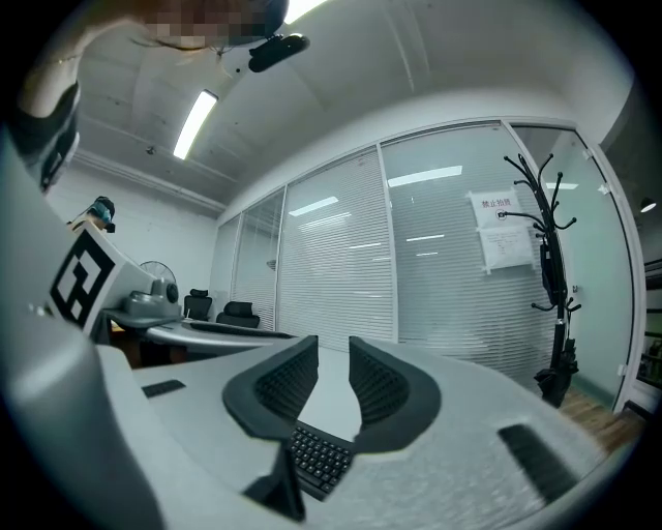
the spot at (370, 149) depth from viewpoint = 117.6 cm
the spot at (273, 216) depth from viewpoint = 175.0 cm
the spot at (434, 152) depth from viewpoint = 87.8 cm
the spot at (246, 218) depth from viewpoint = 218.0 cm
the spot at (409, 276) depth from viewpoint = 86.9 cm
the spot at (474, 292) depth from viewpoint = 65.3 cm
